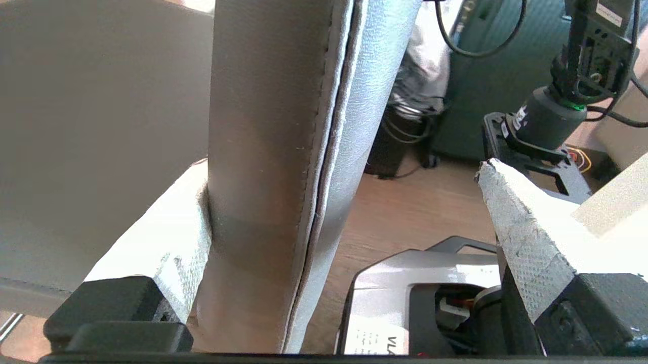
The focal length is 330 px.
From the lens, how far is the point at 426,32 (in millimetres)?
921
